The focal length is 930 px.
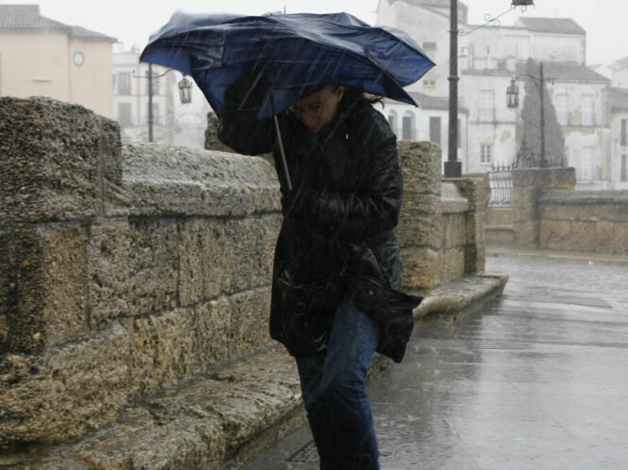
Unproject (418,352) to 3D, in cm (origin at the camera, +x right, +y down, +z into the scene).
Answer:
(73, 82, 646)

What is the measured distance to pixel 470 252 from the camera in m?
10.2

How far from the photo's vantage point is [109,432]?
3092mm

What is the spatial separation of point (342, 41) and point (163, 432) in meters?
1.44

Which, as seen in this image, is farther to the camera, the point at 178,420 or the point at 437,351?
the point at 437,351

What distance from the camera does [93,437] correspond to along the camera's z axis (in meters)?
3.03

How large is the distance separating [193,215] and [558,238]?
1743 centimetres

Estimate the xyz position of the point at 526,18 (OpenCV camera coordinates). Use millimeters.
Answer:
(16657, -16988, 72833)

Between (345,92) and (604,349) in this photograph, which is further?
(604,349)

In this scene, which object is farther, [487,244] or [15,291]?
[487,244]

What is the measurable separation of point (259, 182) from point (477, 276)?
220 inches

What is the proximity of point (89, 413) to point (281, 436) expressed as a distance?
1.33 m

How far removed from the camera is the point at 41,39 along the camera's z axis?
57.6 m

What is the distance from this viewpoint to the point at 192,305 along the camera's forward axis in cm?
404

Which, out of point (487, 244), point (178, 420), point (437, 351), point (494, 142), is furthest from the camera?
point (494, 142)

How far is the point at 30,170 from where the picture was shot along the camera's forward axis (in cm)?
271

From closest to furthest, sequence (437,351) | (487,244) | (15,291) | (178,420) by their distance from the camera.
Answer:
1. (15,291)
2. (178,420)
3. (437,351)
4. (487,244)

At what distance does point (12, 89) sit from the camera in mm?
58767

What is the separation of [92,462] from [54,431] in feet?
0.52

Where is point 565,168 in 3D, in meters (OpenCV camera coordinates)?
(5.78, -1.53, 21.41)

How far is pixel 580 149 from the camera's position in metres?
66.3

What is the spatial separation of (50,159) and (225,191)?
5.19 feet

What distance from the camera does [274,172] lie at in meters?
5.13
